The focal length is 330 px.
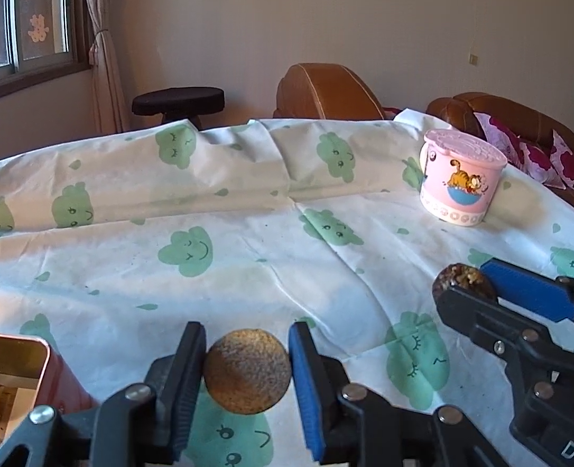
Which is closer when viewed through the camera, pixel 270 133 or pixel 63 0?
pixel 270 133

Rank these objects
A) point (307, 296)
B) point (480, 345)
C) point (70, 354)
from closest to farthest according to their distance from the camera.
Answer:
point (480, 345) < point (70, 354) < point (307, 296)

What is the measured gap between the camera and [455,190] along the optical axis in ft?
1.01

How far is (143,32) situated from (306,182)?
2325 mm

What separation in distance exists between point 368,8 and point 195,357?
2.54 metres

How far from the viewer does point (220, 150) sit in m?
0.31

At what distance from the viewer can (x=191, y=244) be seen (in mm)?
255

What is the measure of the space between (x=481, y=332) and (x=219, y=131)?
322 mm

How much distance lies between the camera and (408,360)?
0.17m

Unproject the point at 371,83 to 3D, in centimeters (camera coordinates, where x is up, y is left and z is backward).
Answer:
(112.4, -66.2, -220.9)

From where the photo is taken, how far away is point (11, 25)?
2.955ft

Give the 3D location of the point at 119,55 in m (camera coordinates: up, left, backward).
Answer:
(1.310, 1.155, -1.841)

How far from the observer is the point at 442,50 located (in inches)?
80.68

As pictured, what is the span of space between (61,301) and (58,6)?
2248 mm

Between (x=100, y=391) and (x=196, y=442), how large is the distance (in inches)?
2.37

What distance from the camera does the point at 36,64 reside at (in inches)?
47.40

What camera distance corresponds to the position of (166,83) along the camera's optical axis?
2.09 meters

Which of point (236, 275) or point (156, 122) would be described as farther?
point (156, 122)

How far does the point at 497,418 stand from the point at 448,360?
5.1cm

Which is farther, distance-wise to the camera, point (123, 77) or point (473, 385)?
point (123, 77)

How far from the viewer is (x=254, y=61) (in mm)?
2081

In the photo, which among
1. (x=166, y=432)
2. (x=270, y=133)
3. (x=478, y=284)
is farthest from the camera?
(x=270, y=133)

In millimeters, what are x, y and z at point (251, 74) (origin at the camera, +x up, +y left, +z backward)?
(1146, 229, -2129)
